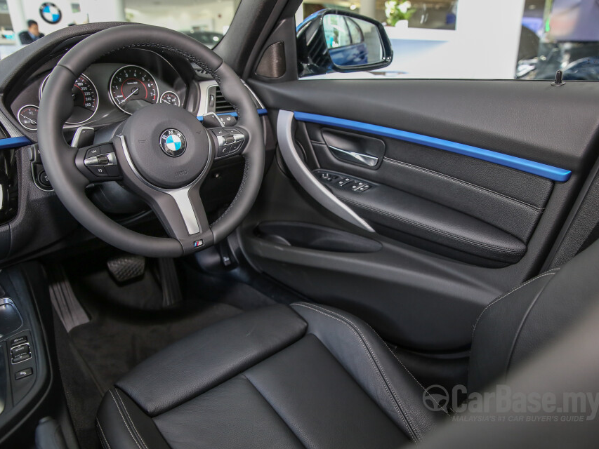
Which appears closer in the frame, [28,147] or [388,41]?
[28,147]

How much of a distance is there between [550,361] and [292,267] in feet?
3.69

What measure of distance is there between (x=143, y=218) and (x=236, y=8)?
2.36 ft

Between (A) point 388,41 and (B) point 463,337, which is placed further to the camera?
(A) point 388,41

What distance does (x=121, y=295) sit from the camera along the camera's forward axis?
1.78m

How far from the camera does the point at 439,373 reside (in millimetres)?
1330

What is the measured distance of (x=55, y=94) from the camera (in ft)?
3.00

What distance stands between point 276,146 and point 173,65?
1.44ft

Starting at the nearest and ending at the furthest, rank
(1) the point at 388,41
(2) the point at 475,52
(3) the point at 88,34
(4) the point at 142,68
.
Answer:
1. (3) the point at 88,34
2. (4) the point at 142,68
3. (1) the point at 388,41
4. (2) the point at 475,52

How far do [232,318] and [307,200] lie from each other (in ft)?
1.92

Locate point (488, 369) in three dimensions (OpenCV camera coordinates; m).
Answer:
(0.30, 0.23, 0.73)

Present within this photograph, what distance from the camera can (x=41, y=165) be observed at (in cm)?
114

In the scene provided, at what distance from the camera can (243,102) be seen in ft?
3.83

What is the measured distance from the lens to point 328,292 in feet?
4.97

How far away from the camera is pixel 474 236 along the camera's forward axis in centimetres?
119

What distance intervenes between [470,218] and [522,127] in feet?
0.88

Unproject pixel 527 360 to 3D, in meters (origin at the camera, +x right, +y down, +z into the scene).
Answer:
(0.28, 0.17, 0.58)

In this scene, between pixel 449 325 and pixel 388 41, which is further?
pixel 388 41

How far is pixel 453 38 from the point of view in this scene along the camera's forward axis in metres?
2.65

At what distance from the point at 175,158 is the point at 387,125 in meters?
0.61

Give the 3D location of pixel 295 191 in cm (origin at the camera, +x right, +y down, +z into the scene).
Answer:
(-1, -11, 163)

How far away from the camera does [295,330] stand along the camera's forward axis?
1.07m

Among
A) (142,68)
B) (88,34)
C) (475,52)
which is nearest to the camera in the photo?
(88,34)
